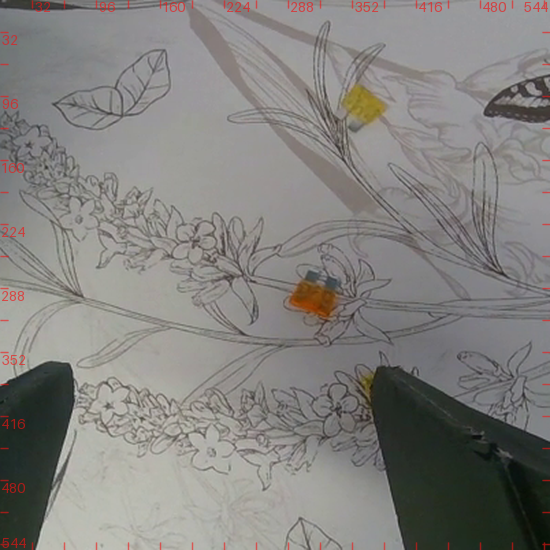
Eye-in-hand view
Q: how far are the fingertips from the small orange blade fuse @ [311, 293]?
4.0 inches.

